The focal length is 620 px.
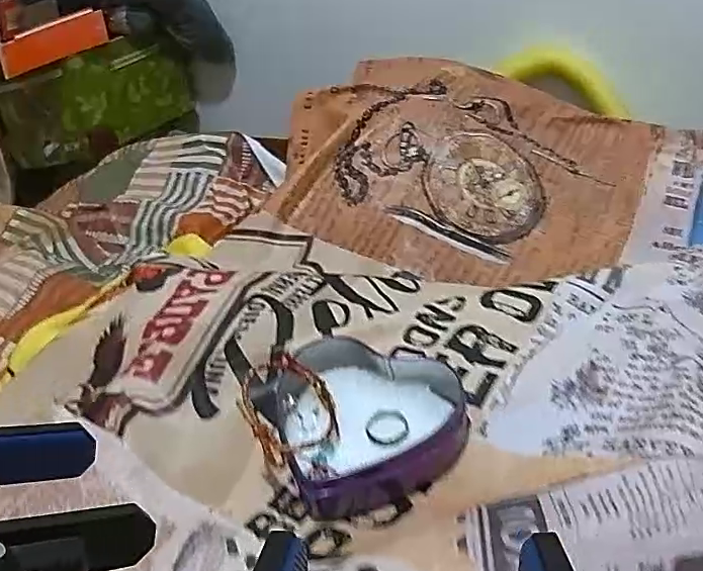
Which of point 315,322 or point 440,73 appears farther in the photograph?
point 440,73

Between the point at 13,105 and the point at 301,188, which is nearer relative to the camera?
the point at 301,188

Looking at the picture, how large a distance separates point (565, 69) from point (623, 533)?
127.3 cm

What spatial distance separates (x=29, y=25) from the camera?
4.476 ft

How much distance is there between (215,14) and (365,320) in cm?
154.9

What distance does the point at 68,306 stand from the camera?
2.602 ft

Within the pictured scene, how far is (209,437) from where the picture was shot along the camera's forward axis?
34.9 cm

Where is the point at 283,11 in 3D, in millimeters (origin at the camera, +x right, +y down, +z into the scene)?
(-189, -742, 1564)

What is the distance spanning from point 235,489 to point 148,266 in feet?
0.760

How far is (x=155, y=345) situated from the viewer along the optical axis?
388 millimetres

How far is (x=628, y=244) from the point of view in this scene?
0.586 m

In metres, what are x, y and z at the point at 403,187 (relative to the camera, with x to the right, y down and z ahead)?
(0.049, -0.097, 0.608)

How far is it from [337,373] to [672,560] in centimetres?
20.6

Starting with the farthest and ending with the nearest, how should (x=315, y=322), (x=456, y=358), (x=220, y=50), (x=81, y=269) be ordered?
1. (x=220, y=50)
2. (x=81, y=269)
3. (x=315, y=322)
4. (x=456, y=358)

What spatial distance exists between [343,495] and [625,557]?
0.135 metres

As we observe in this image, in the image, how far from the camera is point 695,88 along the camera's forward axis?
1184 mm

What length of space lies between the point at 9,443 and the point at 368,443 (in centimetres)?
18.3

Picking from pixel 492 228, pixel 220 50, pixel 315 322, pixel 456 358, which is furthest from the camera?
pixel 220 50

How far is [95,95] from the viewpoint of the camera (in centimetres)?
147.9

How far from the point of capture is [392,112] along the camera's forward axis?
64.8 centimetres

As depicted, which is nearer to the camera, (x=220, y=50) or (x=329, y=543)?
(x=329, y=543)

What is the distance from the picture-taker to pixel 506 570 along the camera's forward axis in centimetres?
21.8

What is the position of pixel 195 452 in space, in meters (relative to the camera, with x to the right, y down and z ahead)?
(-0.090, 0.092, 0.338)
